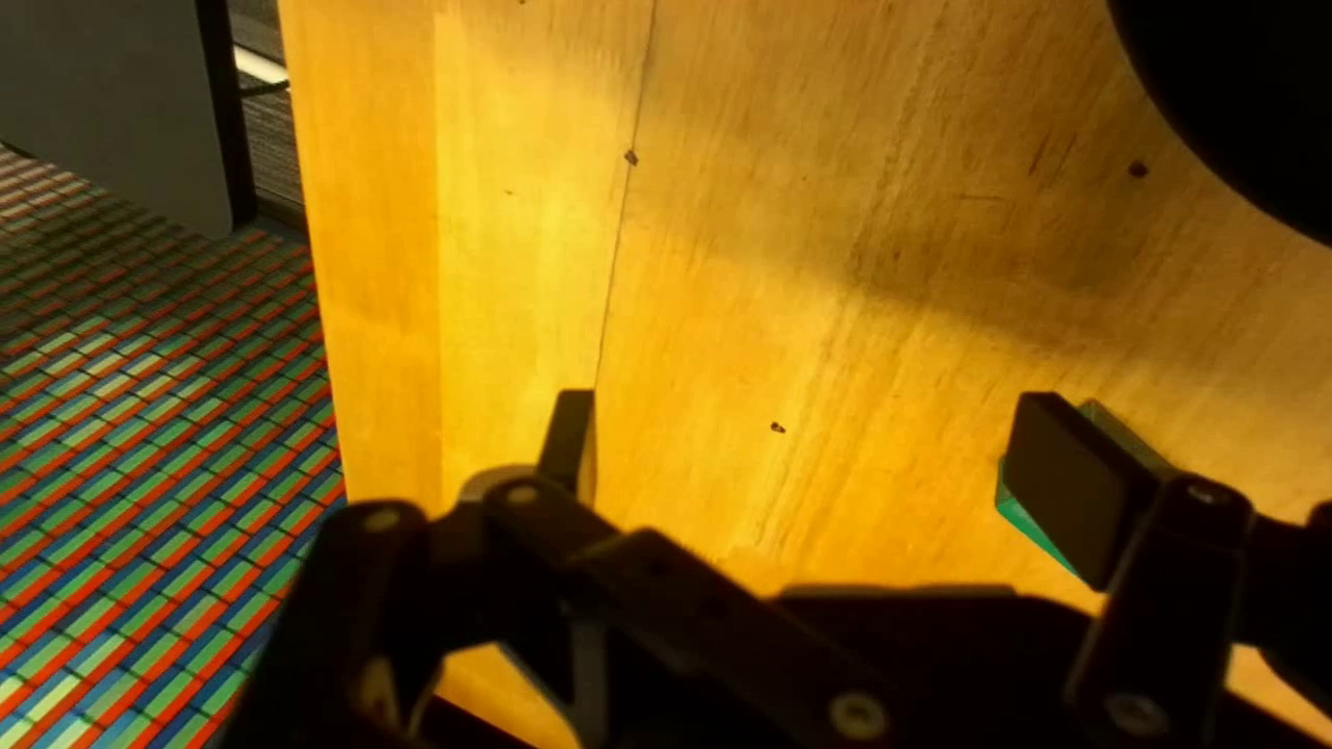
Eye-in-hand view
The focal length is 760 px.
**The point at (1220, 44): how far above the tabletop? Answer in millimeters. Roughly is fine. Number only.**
35

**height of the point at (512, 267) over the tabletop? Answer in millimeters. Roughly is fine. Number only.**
0

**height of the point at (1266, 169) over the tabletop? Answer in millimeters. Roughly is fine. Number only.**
66

